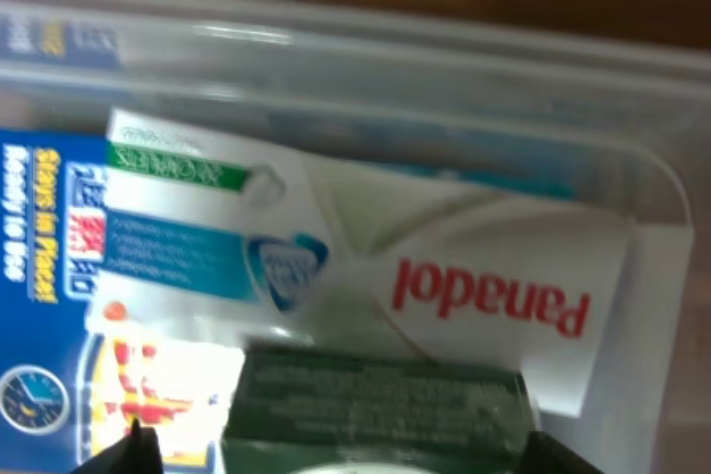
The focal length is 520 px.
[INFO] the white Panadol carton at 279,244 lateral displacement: Left: 1.3 cm.
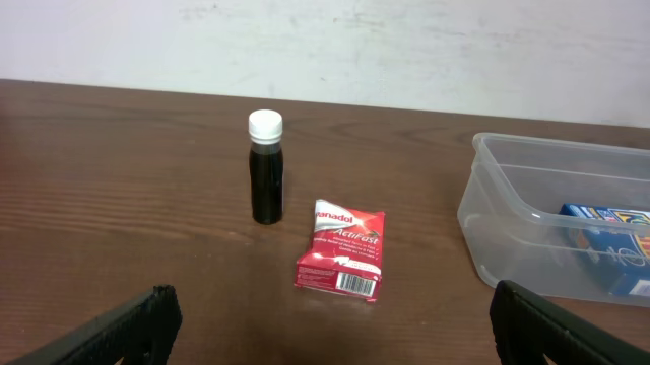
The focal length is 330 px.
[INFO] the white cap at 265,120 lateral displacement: Left: 5.3 cm.
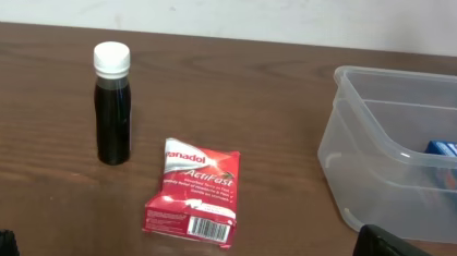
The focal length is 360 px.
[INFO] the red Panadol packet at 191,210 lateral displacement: Right: 1.0 cm.
